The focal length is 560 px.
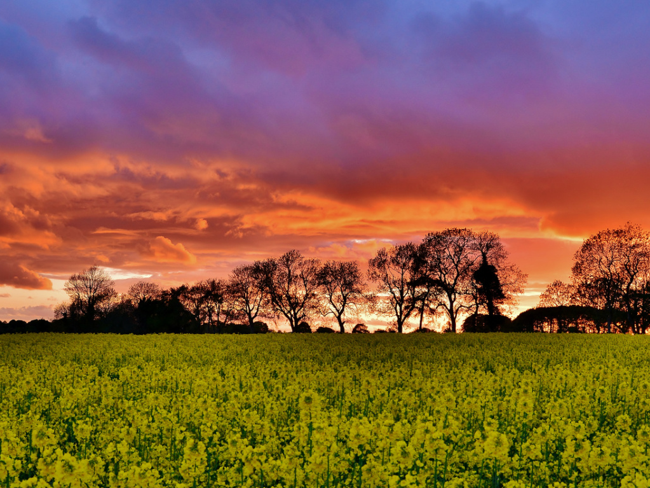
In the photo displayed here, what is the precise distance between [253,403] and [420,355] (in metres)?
11.6

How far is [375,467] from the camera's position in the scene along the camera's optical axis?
211 inches

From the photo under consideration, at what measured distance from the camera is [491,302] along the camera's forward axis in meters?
62.1

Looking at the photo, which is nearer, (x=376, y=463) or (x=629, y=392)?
(x=376, y=463)

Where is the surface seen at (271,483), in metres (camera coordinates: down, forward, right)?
(2.67, 6.21, -0.58)

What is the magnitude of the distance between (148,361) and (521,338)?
67.3 ft

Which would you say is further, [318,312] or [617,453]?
[318,312]

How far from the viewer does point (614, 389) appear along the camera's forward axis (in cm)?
1156

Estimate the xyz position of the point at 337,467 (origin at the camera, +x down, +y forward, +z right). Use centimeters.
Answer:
(223, 551, 13)

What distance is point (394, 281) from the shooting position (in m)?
69.3

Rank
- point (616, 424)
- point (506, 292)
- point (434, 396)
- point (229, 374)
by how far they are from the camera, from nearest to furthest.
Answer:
point (616, 424)
point (434, 396)
point (229, 374)
point (506, 292)

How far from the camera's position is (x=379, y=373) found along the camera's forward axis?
48.0 feet

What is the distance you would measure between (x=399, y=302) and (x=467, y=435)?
203 ft

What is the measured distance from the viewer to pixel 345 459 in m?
5.64

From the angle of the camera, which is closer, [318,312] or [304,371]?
[304,371]

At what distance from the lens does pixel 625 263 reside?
57.6 meters

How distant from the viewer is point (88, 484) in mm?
5529

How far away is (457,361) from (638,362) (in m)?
6.16

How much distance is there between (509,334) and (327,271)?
39310 millimetres

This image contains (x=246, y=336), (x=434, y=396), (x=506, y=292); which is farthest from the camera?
(x=506, y=292)

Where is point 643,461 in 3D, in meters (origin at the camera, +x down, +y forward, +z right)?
(2.23, 5.39, 3.26)

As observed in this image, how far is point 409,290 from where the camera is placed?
66.9 meters

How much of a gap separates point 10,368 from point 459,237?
5416 cm
